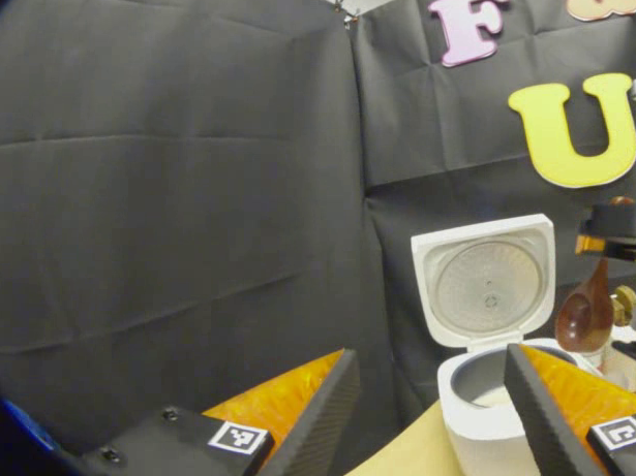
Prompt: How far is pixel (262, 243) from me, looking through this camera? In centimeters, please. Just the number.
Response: 85.0

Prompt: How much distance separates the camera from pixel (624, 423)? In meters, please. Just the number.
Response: 0.048

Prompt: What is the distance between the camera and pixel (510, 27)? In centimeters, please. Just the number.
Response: 67.7

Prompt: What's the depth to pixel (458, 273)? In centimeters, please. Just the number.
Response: 54.1

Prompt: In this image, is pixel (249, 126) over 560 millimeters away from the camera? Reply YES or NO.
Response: YES

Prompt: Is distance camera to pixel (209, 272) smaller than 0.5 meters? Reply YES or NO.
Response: NO

